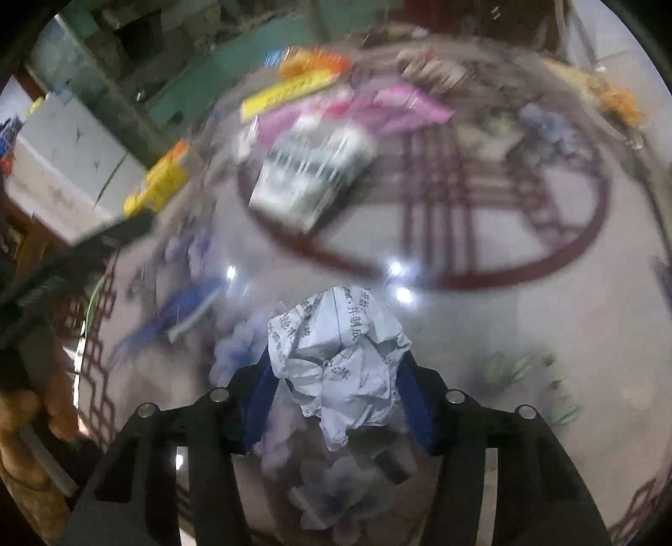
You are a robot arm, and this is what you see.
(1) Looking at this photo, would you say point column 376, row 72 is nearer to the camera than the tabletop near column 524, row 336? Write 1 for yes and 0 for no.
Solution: 0
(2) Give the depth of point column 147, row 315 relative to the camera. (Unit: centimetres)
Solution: 21.3 centimetres.
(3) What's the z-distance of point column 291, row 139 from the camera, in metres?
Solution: 0.164 metres.
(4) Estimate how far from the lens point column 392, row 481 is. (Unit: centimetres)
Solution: 11.0 centimetres.
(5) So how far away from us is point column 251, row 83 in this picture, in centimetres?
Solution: 40.7 centimetres.
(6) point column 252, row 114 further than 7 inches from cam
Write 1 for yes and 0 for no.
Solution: 1
